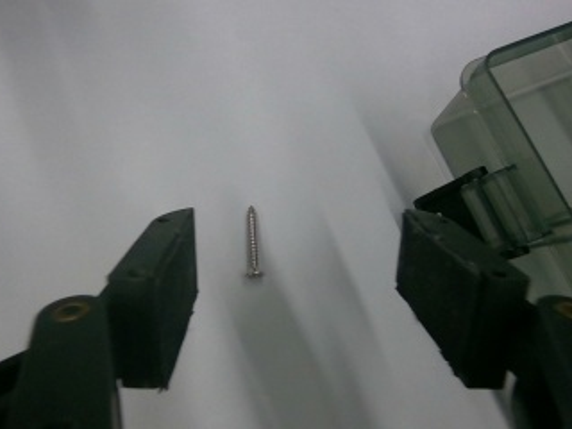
- Is the separation between point <86, 124> and the camera under 19 centimetres? Reply YES or NO.
= YES.
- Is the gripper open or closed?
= The gripper is open.
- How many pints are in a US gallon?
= There are 8 US pints in a US gallon.
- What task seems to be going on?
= The gripper seems to be about to pick up a screw.
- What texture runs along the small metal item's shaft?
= Spiral ridges
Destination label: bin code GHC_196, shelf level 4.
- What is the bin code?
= The bin code is GHC_196.
- Estimate the distance that separates point <86, 124> and point <351, 385>. [centimeters]
= 13.3
